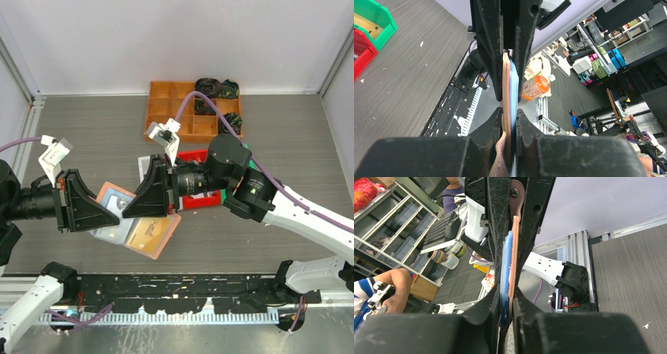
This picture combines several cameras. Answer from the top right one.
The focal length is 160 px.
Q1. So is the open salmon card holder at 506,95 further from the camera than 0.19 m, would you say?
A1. no

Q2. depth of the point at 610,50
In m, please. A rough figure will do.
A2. 4.3

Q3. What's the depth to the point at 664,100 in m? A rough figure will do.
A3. 3.0

